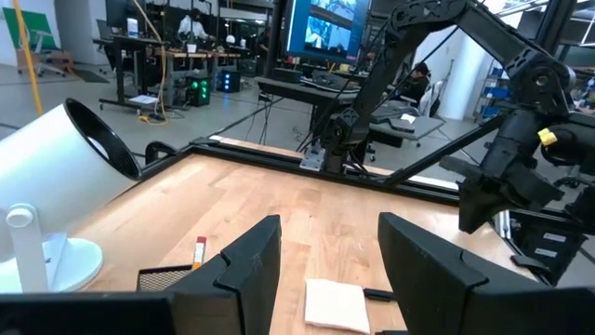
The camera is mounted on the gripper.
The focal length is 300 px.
how far the white lamp-like cylinder at (69,166) from gripper fingers
A) 108 millimeters
B) 277 millimeters
C) 444 millimeters
D) 173 millimeters
Answer: B) 277 millimeters
